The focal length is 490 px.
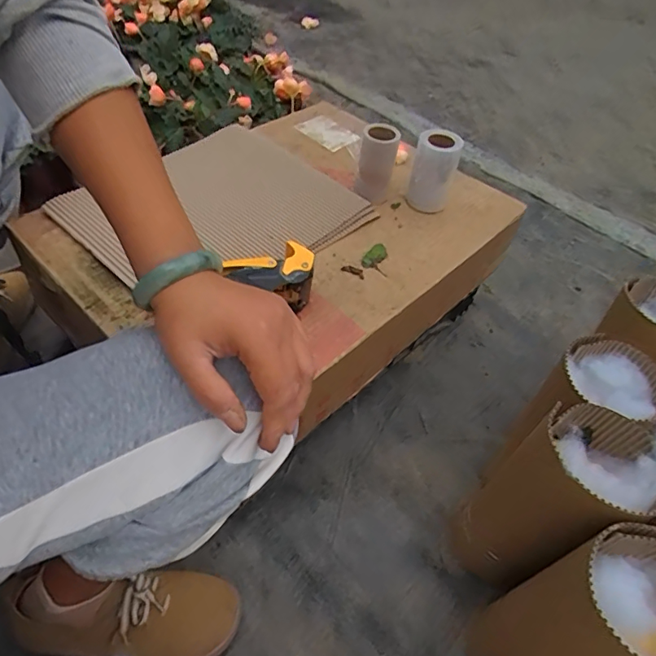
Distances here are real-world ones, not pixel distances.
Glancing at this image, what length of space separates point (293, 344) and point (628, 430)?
0.332 metres

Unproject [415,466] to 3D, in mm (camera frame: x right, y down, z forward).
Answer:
(127, 201, 709)

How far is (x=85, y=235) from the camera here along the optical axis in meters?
0.605

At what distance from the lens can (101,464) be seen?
0.286 m

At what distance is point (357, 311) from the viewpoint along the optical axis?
581 millimetres

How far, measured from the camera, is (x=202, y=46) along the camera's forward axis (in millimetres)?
1231

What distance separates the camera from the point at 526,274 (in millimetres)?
1032

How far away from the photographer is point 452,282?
744mm

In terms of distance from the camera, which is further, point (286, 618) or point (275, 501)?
point (275, 501)

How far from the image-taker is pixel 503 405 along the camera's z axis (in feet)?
2.624

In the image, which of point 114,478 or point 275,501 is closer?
point 114,478

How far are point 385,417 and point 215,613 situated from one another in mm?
356

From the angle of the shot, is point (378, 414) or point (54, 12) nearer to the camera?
point (54, 12)

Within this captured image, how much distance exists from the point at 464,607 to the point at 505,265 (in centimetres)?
68.4

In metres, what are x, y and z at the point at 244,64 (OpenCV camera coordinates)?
(-0.207, -0.655, 1.218)

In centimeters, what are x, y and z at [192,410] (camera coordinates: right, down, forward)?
(-8.0, 4.9, 28.8)

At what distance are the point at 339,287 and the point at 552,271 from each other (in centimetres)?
67.0

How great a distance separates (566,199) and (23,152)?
116.4 centimetres

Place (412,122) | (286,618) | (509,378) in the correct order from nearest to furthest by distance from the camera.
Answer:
(286,618)
(509,378)
(412,122)

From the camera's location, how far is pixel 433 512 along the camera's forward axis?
654 mm

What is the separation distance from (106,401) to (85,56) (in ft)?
0.665

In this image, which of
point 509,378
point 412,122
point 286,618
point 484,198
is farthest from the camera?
point 412,122

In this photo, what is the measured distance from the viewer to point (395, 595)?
23.28 inches
